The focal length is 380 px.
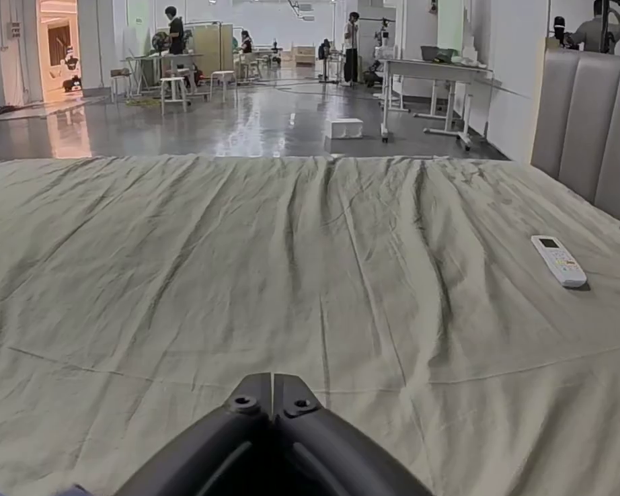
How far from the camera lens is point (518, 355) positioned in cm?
37.4

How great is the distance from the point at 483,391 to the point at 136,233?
0.543 m

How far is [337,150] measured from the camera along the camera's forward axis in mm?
2926

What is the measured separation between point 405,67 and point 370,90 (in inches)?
138.71

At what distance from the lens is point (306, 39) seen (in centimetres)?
657.3

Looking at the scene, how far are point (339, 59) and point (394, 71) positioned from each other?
13.305ft

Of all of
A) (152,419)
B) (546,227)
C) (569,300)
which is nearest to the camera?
(152,419)

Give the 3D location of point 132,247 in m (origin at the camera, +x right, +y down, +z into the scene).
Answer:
(-0.272, 0.003, 0.544)

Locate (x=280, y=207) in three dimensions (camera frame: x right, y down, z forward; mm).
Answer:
(-53, -74, 693)

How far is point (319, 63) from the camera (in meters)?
6.577

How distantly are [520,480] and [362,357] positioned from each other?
0.637ft

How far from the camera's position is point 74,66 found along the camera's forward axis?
5.875 meters

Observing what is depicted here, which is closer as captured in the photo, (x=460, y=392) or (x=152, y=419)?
(x=152, y=419)

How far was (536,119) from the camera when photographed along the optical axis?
0.946m

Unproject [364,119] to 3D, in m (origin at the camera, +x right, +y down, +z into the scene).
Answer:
(0.630, -1.436, 4.133)

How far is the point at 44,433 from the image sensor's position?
0.254 meters

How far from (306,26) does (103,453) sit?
7.580 metres

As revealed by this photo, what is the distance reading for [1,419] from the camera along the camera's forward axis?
251 millimetres

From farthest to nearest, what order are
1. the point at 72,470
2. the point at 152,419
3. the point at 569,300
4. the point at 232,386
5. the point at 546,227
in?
the point at 546,227 → the point at 569,300 → the point at 232,386 → the point at 152,419 → the point at 72,470

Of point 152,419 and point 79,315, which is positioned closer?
point 152,419

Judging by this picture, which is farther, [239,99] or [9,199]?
[239,99]

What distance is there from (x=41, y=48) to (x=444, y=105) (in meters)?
7.291

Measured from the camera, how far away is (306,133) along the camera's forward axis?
3.518m
